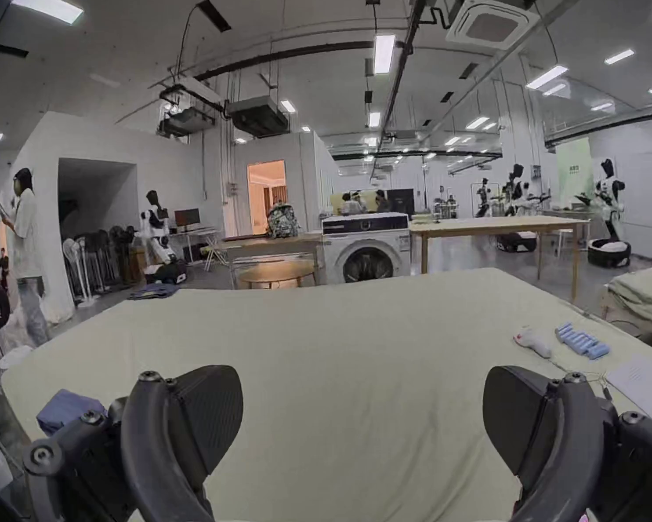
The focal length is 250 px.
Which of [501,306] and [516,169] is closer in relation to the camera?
[501,306]

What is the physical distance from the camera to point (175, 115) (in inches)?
181.59

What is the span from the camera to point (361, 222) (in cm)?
162.3

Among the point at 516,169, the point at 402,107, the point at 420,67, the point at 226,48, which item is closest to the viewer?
the point at 516,169

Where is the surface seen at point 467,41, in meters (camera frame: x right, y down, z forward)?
(1.858, -3.101, 2.190)

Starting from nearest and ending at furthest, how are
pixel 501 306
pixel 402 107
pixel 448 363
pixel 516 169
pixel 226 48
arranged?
1. pixel 448 363
2. pixel 501 306
3. pixel 516 169
4. pixel 226 48
5. pixel 402 107

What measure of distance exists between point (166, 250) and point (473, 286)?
4253mm

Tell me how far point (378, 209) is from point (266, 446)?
697.0cm

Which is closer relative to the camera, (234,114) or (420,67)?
(234,114)

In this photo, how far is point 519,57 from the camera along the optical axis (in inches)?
151.80

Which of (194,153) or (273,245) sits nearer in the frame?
(273,245)

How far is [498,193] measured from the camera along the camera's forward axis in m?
5.396

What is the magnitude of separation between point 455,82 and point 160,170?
9.246 metres

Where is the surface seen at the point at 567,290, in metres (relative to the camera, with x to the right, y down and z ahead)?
(2.439, 0.335, 1.714)

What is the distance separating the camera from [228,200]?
633.1cm

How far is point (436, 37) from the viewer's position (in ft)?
13.399

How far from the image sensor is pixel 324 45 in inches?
124.87

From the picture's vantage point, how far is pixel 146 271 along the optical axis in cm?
349.4

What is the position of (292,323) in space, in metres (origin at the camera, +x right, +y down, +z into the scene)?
(-0.117, 0.210, 0.834)

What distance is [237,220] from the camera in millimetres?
6750

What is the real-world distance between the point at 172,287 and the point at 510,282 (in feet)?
5.652

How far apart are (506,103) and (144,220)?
8.437 meters

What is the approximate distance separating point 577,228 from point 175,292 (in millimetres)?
3034
